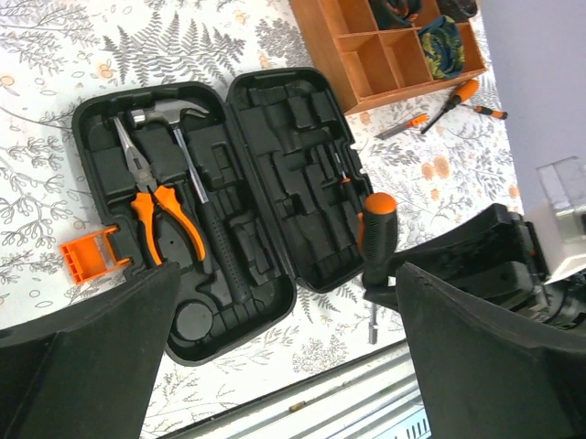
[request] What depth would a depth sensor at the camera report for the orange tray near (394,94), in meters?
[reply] It's 0.480 m away.
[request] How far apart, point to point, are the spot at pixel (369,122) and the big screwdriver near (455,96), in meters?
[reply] I get 0.223 m.
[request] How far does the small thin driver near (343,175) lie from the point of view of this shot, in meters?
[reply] 0.443 m, roughly.
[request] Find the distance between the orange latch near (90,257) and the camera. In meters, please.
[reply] Close to 0.299 m.
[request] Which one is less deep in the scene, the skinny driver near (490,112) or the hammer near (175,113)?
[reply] The hammer, it seems.
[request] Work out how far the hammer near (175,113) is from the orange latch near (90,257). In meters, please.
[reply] Estimated: 0.152 m.
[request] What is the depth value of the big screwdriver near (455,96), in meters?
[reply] 0.626 m or so.
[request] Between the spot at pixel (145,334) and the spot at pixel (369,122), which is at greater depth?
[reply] the spot at pixel (369,122)
